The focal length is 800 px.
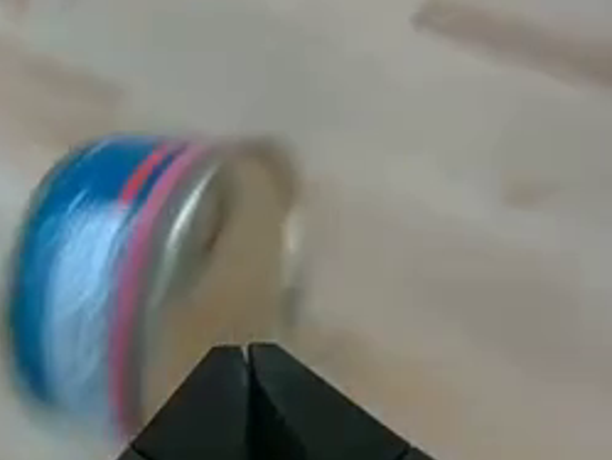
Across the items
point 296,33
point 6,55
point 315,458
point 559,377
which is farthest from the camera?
point 6,55

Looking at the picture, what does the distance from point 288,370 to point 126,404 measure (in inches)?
3.22

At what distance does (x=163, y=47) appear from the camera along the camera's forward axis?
0.258 metres

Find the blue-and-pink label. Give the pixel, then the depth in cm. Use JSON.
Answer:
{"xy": [138, 284], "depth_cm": 16.2}

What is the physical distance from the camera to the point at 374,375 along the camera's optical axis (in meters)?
0.233

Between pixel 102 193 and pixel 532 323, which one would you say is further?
pixel 532 323

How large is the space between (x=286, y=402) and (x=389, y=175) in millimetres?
157

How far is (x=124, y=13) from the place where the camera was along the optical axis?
262mm

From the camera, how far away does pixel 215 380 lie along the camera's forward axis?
0.298ft

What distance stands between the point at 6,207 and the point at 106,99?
0.052m

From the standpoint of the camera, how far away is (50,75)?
0.267m

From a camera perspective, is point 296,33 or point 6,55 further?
point 6,55

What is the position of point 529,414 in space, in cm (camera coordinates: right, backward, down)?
(5.8, -22.3, 4.9)

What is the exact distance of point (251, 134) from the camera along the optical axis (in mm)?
248

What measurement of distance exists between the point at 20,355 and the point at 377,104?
12.5 cm

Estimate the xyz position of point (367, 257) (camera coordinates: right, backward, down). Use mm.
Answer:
(17, -236, 8)

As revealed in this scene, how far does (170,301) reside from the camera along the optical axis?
16.5 cm

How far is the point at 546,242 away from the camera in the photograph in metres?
0.226
